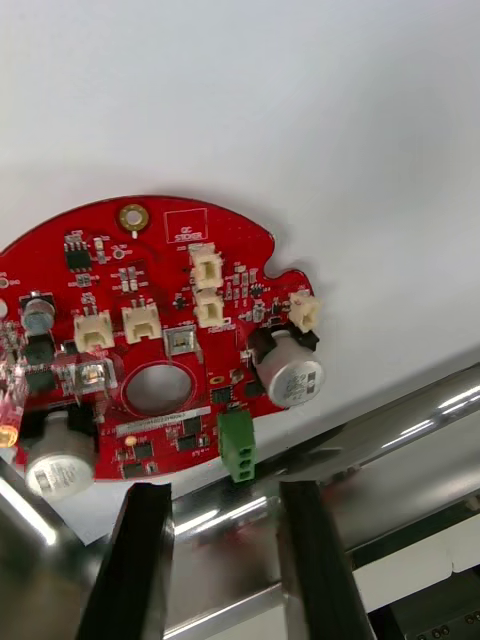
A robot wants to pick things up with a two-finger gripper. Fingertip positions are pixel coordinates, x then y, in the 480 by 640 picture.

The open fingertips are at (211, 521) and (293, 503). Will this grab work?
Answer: No

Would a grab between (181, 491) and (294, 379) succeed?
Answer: No

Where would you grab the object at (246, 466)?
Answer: [[183, 446], [282, 432]]

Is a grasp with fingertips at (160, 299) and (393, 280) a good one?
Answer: No

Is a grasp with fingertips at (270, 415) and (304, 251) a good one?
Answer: Yes

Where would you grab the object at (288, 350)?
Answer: [[197, 350], [356, 355]]

